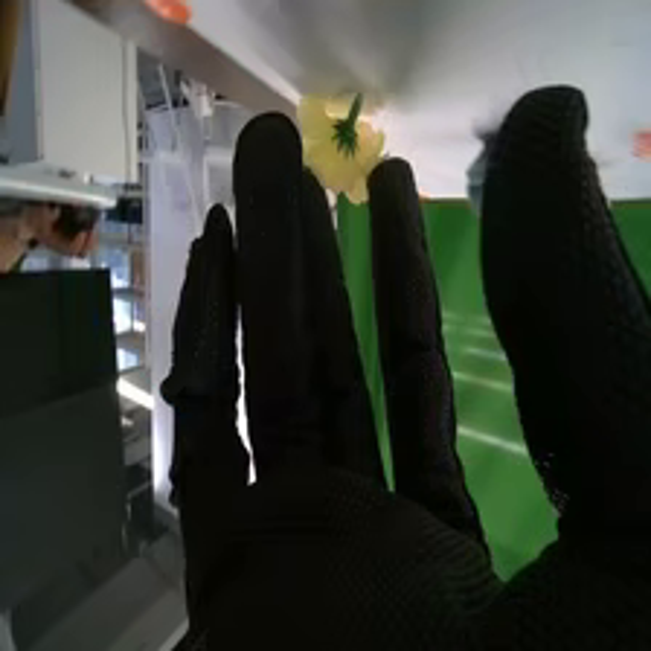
What is the depth value of point (190, 228), in m? Answer: 2.90 m
Which is more close to camera, point (129, 344) or point (161, 478)? Answer: point (161, 478)
I'd like to know which is nearer the camera: point (149, 167) or point (536, 512). Answer: point (536, 512)
